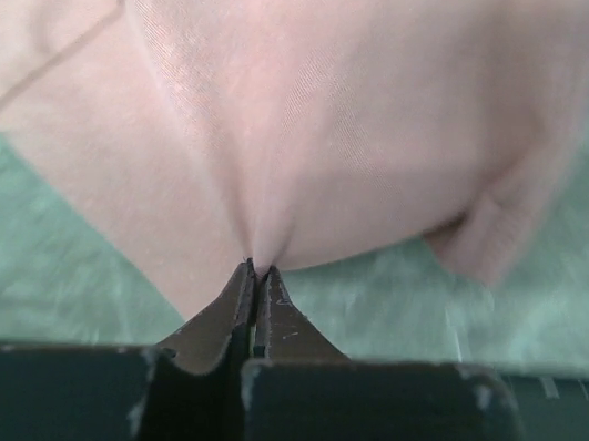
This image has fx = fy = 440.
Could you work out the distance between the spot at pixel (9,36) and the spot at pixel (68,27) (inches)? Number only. 0.9
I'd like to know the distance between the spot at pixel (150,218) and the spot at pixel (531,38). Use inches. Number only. 5.8
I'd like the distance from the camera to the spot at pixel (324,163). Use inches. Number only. 6.0
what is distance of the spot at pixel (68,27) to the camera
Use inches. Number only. 5.8
